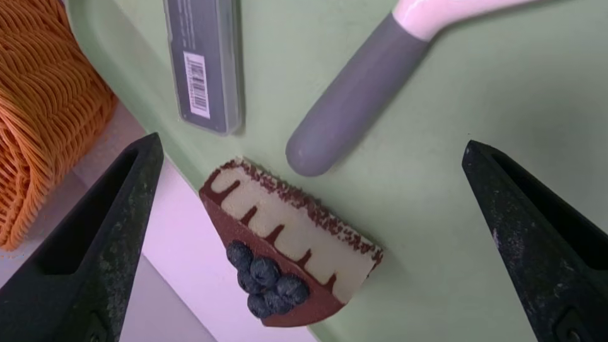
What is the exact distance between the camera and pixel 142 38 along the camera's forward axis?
0.23 metres

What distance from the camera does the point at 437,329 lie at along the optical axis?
0.753 feet

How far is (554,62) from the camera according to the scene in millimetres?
135

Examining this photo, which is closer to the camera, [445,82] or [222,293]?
[445,82]

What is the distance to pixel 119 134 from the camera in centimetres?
30.1

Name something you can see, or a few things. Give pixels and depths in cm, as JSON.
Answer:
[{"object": "peeler", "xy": [356, 97], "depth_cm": 16.0}]

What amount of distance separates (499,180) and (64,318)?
98 millimetres

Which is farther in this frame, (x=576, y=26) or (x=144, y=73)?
(x=144, y=73)

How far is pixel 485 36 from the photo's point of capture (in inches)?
5.58

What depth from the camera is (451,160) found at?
172mm

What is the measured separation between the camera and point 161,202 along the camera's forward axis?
321 millimetres

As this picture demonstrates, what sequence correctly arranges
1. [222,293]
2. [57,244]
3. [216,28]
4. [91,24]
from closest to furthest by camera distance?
[57,244] < [216,28] < [91,24] < [222,293]

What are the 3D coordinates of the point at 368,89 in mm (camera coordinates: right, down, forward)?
(24, -31, 156)

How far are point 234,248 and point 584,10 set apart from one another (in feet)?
0.55

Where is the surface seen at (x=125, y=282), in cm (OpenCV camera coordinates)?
(-4.0, 2.5, 9.0)

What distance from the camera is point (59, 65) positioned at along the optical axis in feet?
0.75

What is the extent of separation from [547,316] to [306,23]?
13.6cm

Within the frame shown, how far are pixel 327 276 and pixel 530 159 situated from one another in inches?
3.93
